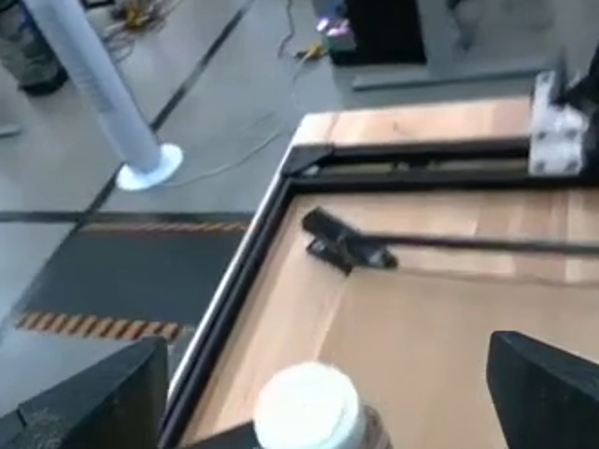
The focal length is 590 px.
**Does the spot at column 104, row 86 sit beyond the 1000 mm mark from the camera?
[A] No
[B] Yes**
B

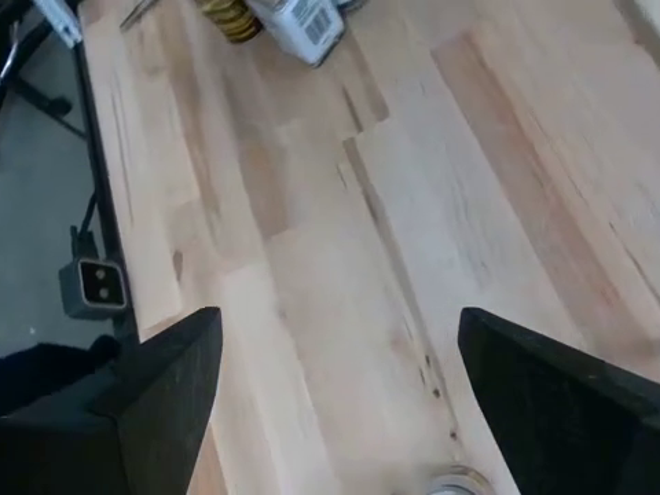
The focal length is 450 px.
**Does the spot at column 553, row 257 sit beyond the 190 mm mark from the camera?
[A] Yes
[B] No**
A

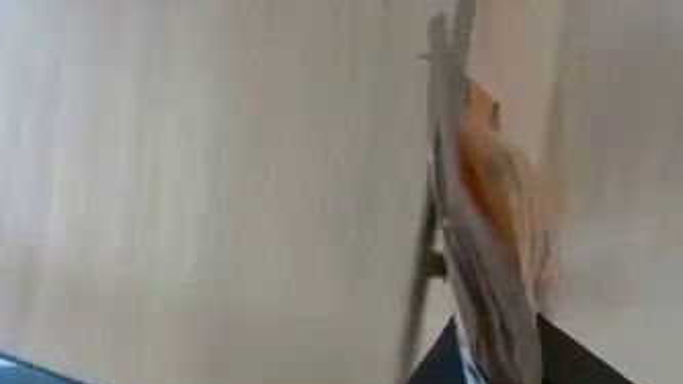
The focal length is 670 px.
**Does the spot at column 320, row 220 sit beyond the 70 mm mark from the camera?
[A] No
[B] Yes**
B

